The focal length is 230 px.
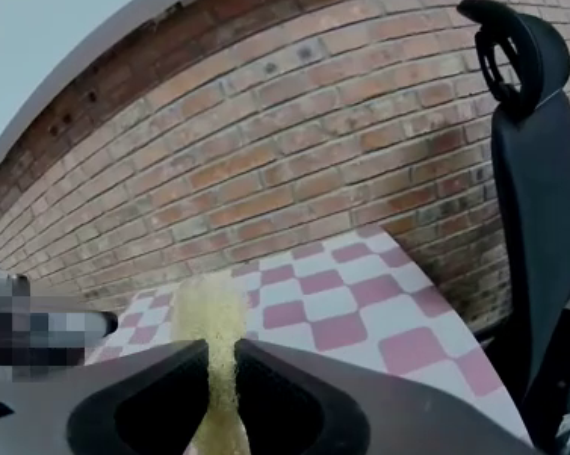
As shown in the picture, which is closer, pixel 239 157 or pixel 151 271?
pixel 239 157

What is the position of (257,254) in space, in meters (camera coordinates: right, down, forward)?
(-0.075, 0.077, 0.644)

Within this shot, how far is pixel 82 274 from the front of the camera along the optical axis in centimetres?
65.4

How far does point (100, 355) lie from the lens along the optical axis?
41.7 cm

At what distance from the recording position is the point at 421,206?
0.614 m

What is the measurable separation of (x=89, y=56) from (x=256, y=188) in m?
0.533

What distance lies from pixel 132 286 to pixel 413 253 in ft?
3.041

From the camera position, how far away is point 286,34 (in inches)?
17.09

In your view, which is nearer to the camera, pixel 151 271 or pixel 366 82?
pixel 366 82

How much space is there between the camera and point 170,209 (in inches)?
22.66

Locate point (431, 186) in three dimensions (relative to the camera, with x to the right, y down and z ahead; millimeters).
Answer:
(394, -106, 592)

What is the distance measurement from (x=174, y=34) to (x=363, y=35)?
0.437 metres

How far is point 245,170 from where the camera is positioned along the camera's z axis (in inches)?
21.61

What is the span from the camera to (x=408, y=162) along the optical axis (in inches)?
22.23

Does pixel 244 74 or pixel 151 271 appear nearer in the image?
pixel 244 74

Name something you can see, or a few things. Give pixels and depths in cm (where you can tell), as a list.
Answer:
- black office chair (532,179)
- yellow sponge (210,315): 10.4 cm
- brick wall (343,103): 50.4 cm

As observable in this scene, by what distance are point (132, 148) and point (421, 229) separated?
82.4 centimetres

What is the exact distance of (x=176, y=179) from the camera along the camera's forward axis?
0.545 metres
